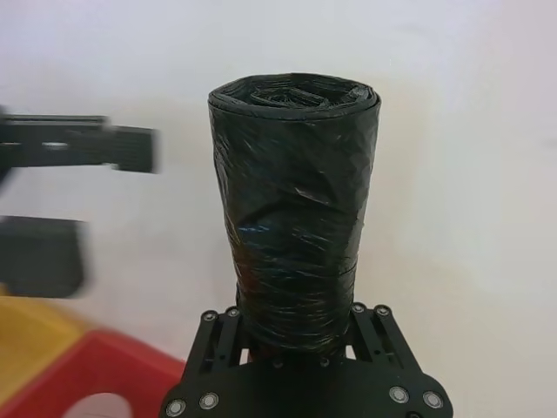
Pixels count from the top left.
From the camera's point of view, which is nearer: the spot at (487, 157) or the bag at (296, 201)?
the bag at (296, 201)

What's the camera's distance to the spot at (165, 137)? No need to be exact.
approx. 25 centimetres

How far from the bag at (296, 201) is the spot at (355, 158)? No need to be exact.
approx. 2 centimetres

